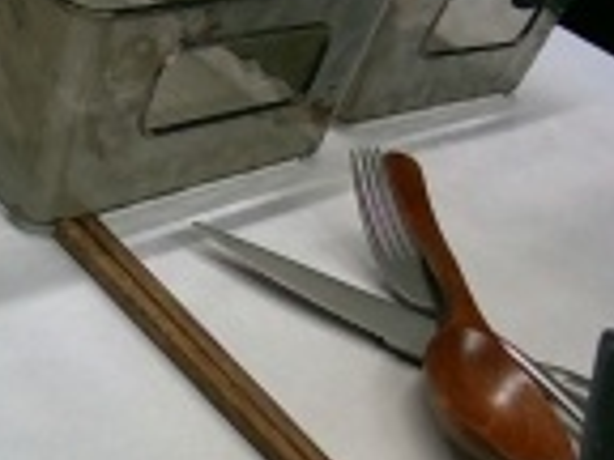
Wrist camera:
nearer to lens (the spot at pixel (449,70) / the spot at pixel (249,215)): The spot at pixel (249,215)
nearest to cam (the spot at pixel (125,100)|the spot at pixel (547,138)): The spot at pixel (125,100)
